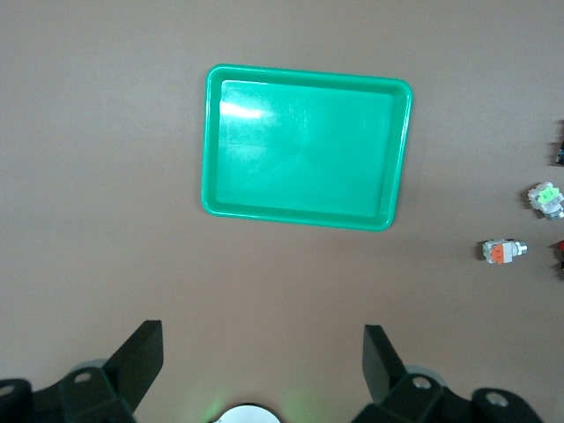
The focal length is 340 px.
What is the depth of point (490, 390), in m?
0.102
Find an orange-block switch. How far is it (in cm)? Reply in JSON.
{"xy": [501, 251], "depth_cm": 59.0}
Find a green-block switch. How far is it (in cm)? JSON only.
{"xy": [546, 196], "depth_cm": 56.9}
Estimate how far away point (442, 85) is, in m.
0.565
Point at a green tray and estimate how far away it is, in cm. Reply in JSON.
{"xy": [304, 145], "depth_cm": 59.4}
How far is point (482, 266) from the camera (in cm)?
63.1
